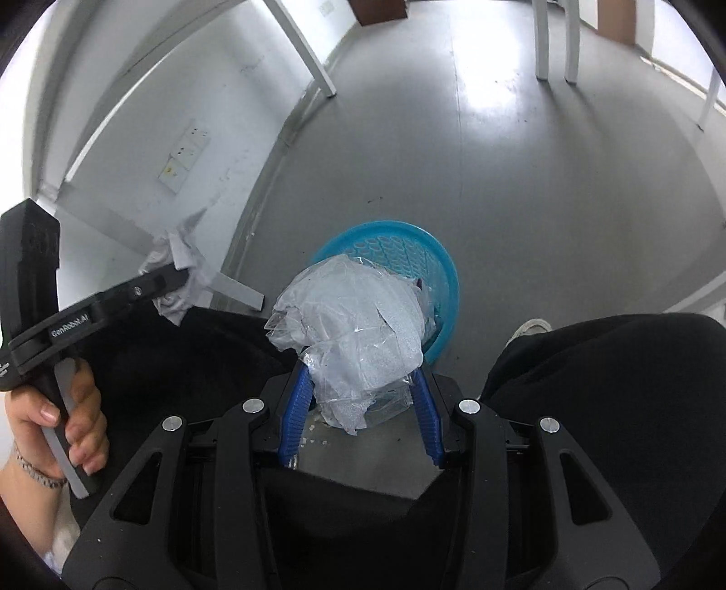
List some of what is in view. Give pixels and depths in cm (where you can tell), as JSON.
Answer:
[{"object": "white leg", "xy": [236, 291], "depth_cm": 71.3}, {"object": "crumpled clear plastic wrapper", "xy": [354, 327]}, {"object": "shoe", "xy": [531, 329]}]

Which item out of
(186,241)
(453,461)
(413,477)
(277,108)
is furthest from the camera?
(277,108)

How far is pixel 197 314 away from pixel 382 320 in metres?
0.361

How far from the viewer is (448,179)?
2.469 ft

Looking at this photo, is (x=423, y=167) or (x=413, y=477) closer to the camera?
(x=413, y=477)

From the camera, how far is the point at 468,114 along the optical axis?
2.693 feet

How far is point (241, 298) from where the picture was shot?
736 mm

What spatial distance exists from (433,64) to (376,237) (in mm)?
1183

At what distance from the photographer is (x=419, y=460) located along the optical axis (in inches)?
20.75

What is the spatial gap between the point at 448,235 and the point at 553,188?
365 millimetres

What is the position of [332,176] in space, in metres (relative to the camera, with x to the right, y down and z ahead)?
(-0.098, -0.388, 0.919)

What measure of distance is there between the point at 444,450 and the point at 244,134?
1101 millimetres

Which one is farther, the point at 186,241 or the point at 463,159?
the point at 463,159

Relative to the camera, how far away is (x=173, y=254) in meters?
0.148

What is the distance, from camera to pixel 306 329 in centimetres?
11.2

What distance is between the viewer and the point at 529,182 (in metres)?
0.658

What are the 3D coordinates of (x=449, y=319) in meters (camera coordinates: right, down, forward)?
(0.126, 0.045, 0.379)

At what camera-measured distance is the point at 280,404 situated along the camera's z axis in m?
0.080
